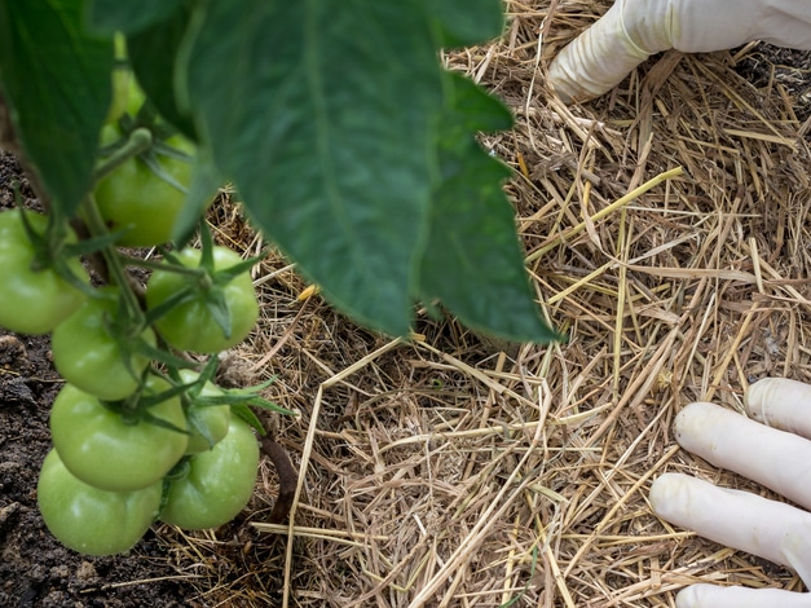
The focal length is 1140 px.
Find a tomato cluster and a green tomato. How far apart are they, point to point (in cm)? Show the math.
Tomato cluster: at (119, 343), depth ≈ 39.0 cm
Green tomato: at (115, 441), depth ≈ 41.6 cm
Offset across the image ≈ 3.9 cm
Depth offset = 41.6 − 39.0 = 2.6 cm
Total distance = √(offset across the image² + depth offset²) = √(3.9² + 2.6²) = 4.7 cm
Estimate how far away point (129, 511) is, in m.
0.48
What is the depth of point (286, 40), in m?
0.25
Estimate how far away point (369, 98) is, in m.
0.25
